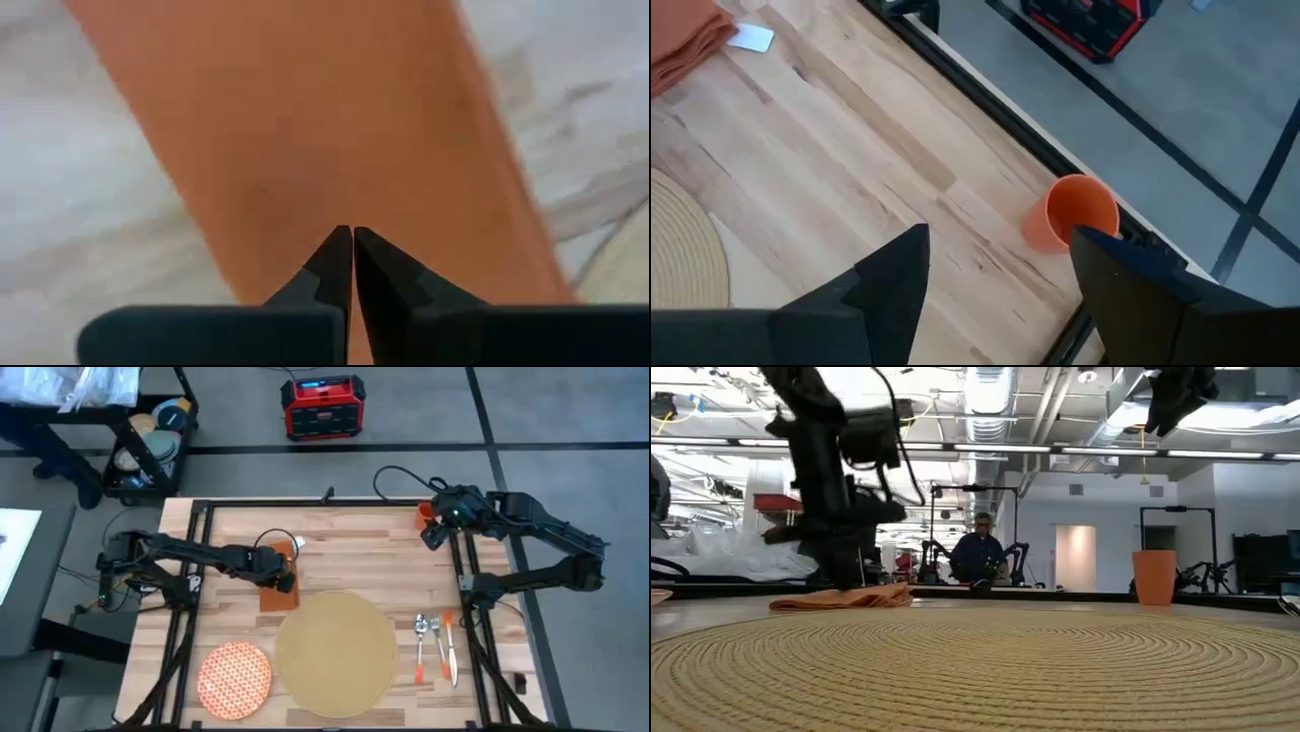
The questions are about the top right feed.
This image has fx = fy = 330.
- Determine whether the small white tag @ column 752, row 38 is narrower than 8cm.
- Yep
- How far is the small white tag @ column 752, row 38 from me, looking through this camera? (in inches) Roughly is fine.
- 16in
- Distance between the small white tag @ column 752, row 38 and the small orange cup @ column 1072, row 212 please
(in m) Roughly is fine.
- 0.46m
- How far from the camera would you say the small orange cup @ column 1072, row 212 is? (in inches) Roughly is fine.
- 15in
